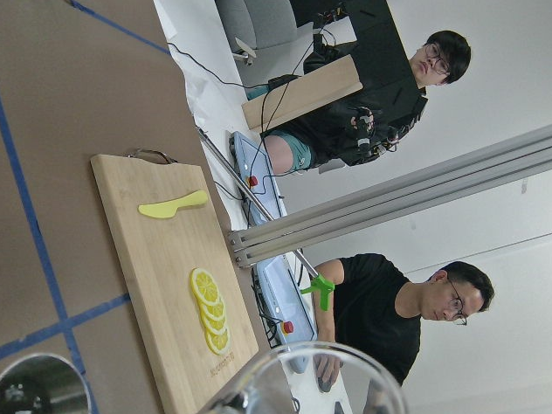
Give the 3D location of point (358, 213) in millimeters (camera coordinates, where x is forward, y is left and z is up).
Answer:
(658, -134, -11)

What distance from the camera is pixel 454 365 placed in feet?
8.160

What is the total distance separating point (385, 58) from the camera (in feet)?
4.015

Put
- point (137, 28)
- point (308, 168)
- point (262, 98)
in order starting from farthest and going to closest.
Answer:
point (308, 168) > point (262, 98) > point (137, 28)

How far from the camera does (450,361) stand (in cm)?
249.4

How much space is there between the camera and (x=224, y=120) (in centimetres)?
120.2

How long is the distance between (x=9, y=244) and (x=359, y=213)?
0.478m

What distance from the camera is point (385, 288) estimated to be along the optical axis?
5.169ft

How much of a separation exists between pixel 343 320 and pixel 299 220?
3.381 feet

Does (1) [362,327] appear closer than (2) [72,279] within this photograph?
No

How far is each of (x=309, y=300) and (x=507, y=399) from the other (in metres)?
1.878

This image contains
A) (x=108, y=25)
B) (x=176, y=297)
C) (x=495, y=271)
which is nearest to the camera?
(x=176, y=297)

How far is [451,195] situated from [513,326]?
2.194 meters

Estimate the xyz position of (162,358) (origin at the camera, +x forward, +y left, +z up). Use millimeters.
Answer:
(463, 130, -174)

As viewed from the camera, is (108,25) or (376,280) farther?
(376,280)

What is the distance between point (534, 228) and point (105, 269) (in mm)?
2465

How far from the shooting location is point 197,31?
4.083 feet

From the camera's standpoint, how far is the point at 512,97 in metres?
2.263

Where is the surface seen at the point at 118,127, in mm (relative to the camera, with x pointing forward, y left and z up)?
(557, 217, 110)

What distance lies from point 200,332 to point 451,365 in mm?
2423

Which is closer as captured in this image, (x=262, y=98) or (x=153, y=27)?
(x=153, y=27)

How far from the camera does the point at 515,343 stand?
7.769 ft

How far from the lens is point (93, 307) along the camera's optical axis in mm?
420
